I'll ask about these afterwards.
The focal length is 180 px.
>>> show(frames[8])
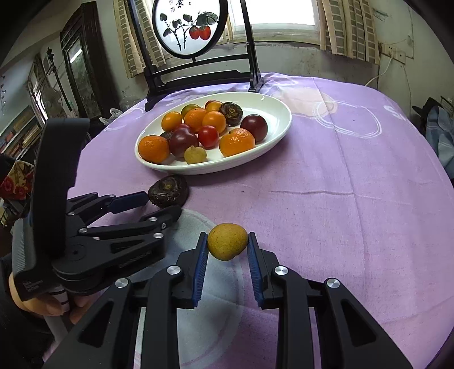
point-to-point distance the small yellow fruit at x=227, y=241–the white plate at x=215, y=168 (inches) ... 3.9
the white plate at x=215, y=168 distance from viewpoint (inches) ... 7.3
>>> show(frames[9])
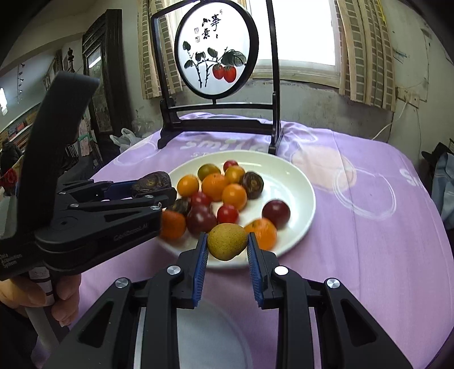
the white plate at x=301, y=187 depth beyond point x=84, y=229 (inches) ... 8.0
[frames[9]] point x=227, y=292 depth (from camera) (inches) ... 6.9
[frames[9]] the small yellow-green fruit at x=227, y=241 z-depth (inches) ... 4.2
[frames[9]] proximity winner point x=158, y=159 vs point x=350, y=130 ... point x=158, y=159
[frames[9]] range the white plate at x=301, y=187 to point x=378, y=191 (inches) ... 6.9
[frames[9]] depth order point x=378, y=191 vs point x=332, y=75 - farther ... point x=332, y=75
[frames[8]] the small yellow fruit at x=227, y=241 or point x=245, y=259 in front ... small yellow fruit at x=227, y=241
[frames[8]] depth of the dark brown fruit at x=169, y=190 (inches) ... 7.2
